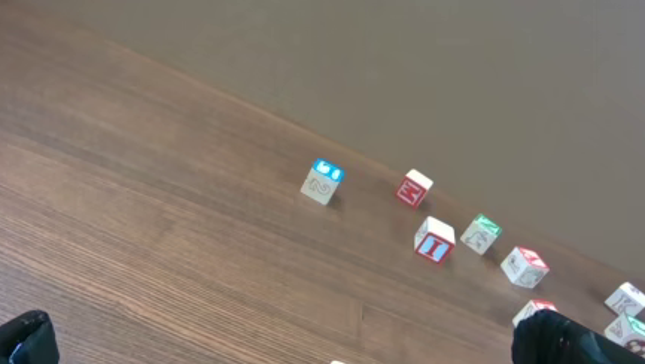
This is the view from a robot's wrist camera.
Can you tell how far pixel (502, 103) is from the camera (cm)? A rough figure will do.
Looks like 59 cm.
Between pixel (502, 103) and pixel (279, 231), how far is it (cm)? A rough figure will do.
34 cm or so.
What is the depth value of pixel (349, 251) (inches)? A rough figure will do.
Roughly 17 in.
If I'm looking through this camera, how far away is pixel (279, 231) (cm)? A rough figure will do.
Estimated at 42 cm.
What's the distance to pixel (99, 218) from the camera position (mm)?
336 mm from the camera.
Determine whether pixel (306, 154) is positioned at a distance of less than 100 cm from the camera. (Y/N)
Y
